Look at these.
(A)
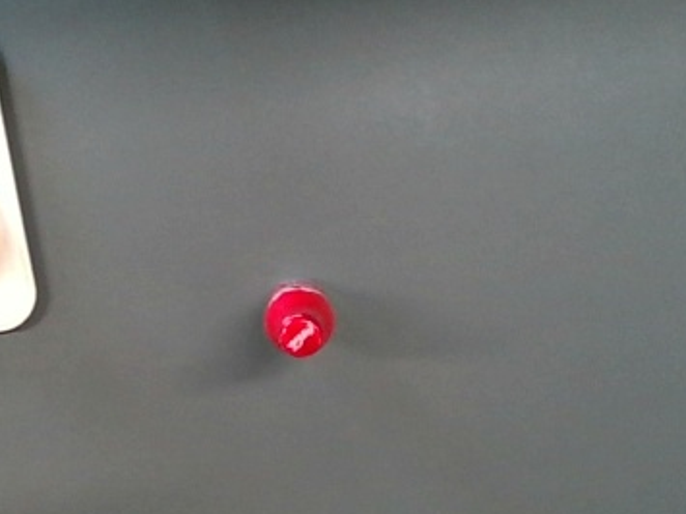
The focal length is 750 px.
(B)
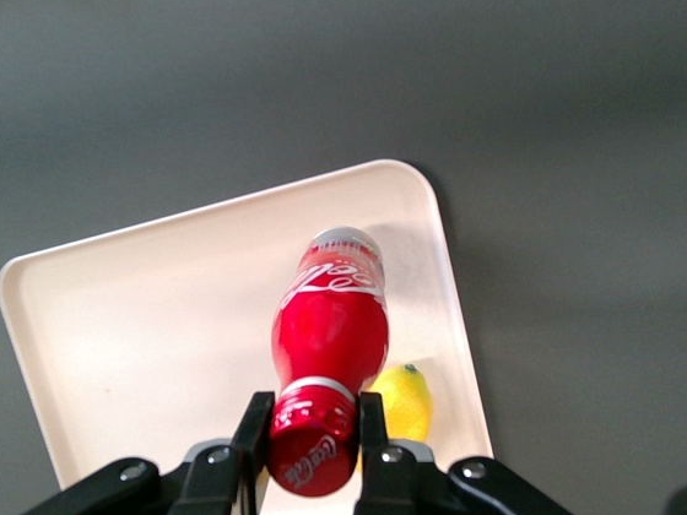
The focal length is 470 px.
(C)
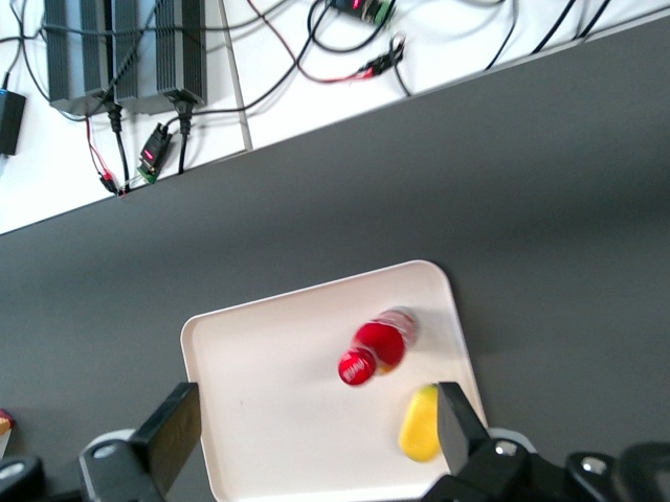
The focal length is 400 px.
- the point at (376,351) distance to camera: 36.0 centimetres
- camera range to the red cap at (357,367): 34.5 centimetres
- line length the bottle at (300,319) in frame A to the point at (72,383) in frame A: 25.0 centimetres
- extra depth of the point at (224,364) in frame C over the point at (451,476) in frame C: 46.7 centimetres
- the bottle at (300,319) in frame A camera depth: 52.8 centimetres
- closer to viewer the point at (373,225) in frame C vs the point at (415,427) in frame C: the point at (415,427) in frame C
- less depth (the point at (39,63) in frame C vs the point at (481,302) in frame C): the point at (481,302) in frame C
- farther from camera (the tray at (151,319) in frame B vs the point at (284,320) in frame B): the tray at (151,319) in frame B
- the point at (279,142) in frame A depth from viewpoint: 64.9 centimetres
